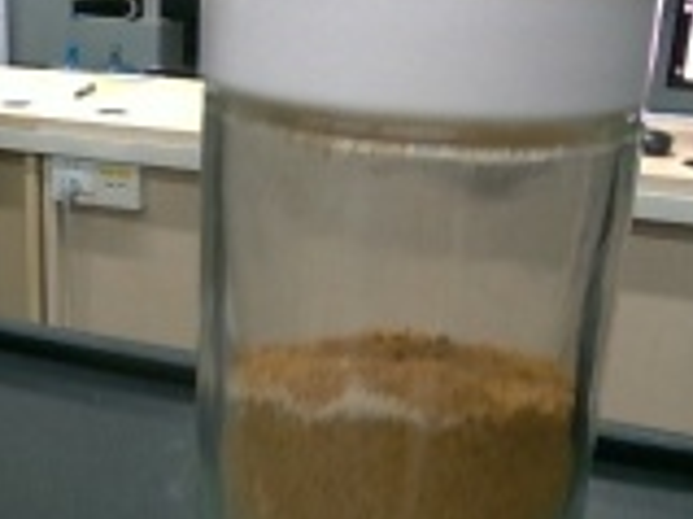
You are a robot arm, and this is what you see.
I want to know how far point (132,202) is from the camera.
Around 4.9 feet.
Find the distance between point (128,137) and the camera.
Approximately 4.8 feet.
Using depth, how far is point (54,176) from point (128,137)?
Around 0.5 feet.
Please determine how far apart point (132,202) and point (647,355) are.
I'd say 2.6 feet.
Estimate the camera's range to point (146,233).
It's about 5.0 feet away.
For my depth test, please say which of point (28,215) and point (647,355) is the farther object.
Point (28,215) is the farther one.
point (54,176) further than 3.1 feet from cam
Reply YES or NO.
YES
Judging from the image, how far is point (28,215) from point (146,233)?
~0.8 feet
